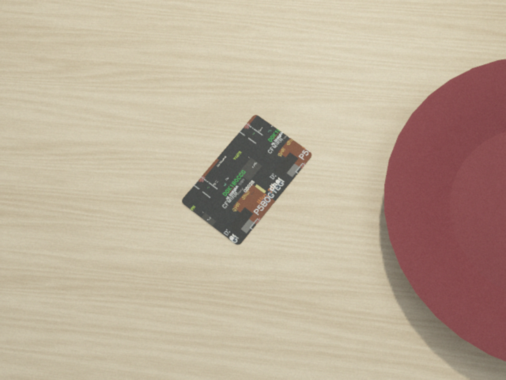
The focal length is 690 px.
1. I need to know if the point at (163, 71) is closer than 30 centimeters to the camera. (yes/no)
No
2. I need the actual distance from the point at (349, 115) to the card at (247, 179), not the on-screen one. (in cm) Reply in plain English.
Just about 8.9 centimeters.
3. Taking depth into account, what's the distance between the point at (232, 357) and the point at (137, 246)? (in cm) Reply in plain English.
About 10.2 centimeters, straight-line.
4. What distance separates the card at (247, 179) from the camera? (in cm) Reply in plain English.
I'd estimate 49.6 centimeters.
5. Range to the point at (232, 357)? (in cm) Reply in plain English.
It's roughly 45.7 centimeters from the lens.
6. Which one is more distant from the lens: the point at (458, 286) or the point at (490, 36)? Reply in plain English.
The more distant is the point at (490, 36).
